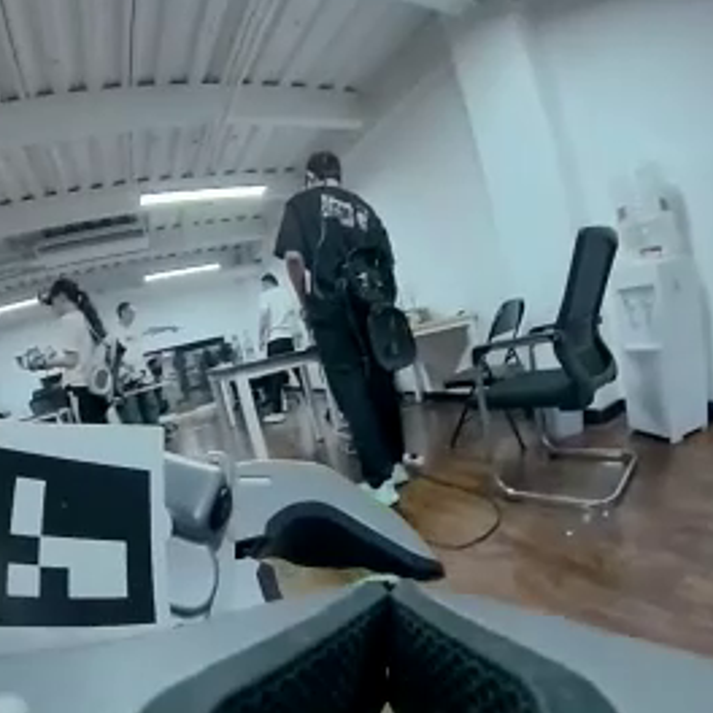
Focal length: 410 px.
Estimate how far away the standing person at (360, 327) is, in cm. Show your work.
Real size ≈ 39.0 cm
Edges: (316, 344), (402, 311)
Apparent size = √((402 − 316)² + (344 − 311)²) = 92 px
Distance = focal length × real size ÷ apparent size = 410 × 39.0 ÷ 92 = 173.8 cm
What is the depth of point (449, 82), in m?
2.35
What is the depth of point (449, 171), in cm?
261.7
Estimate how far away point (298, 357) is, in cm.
187.4
